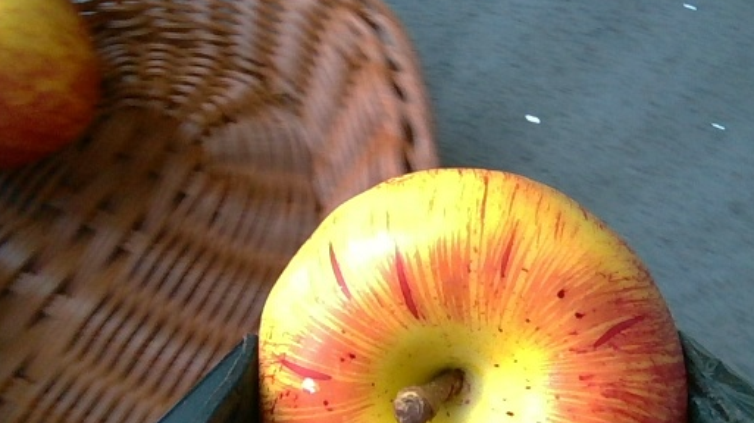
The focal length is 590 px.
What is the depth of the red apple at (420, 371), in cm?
8.6
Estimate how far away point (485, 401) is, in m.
0.084
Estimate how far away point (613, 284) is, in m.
0.083
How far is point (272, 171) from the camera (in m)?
0.242
